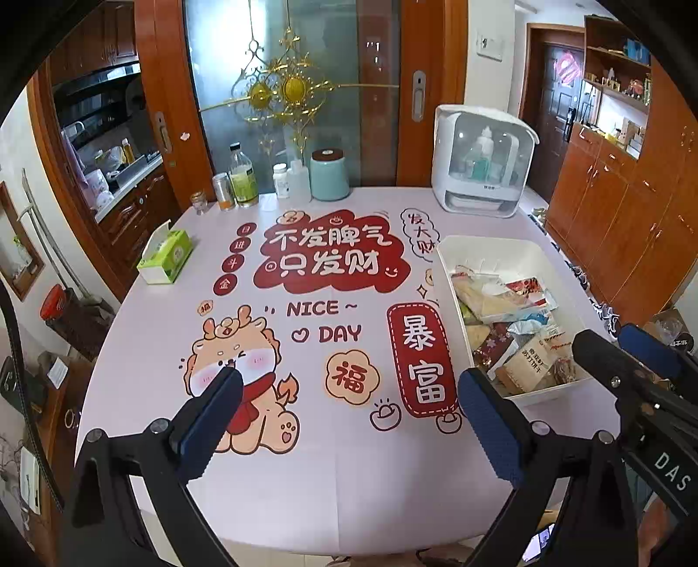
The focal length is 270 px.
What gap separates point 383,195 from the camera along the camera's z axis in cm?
72.8

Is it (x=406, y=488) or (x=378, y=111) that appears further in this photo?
(x=378, y=111)

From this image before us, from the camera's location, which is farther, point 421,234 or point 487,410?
point 421,234

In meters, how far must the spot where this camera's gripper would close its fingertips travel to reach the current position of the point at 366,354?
0.276

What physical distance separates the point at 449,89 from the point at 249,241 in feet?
2.214

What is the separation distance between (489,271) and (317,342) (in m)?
0.373

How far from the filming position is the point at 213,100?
1.796 feet

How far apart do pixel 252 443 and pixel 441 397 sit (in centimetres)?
27.1

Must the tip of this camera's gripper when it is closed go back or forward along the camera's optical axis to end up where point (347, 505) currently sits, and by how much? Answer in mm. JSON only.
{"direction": "forward", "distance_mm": 123}

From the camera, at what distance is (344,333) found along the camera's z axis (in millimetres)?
426

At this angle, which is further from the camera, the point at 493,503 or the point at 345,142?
the point at 345,142

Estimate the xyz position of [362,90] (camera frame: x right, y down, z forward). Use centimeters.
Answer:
(4.2, -56.5, 58.0)

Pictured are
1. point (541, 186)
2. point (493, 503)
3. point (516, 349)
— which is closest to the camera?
point (493, 503)

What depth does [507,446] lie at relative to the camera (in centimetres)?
6.3

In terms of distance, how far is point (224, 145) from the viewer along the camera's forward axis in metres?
0.662

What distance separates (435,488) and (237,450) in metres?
0.265

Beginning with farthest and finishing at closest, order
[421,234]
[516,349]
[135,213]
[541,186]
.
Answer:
[541,186] → [135,213] → [421,234] → [516,349]

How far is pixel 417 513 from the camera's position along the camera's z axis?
9.45 inches

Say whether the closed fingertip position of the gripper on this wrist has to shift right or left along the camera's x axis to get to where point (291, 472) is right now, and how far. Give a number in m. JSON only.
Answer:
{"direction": "left", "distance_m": 0.071}

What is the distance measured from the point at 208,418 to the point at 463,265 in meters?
0.513

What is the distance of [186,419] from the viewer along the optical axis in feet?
0.228

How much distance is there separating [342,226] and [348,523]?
1.930ft

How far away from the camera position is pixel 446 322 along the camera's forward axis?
40.6cm

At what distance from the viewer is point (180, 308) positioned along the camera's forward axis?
1.542 feet

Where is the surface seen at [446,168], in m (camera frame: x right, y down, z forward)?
(0.242, -0.310, 0.570)

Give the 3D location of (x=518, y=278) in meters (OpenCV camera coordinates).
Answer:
(0.366, -0.038, 0.491)

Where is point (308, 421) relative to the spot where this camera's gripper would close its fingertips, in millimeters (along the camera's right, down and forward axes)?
(-52, 135, 202)
